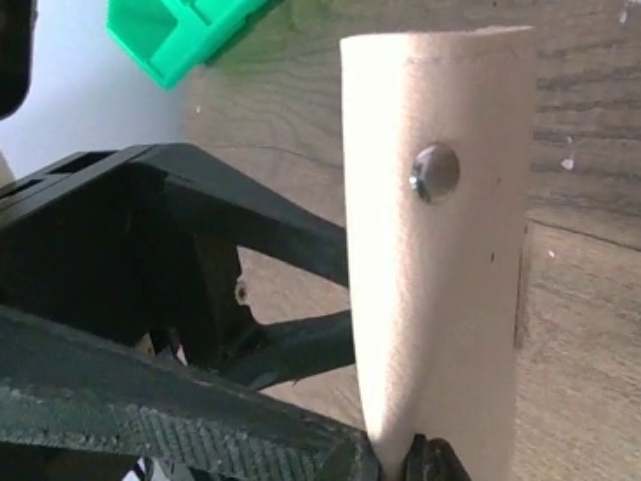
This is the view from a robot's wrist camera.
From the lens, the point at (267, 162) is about 446 mm away.
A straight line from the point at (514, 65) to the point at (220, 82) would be 487 mm long.
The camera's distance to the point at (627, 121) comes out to 197 mm.
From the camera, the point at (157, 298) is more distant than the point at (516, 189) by 84 mm.
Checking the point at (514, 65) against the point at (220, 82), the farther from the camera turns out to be the point at (220, 82).
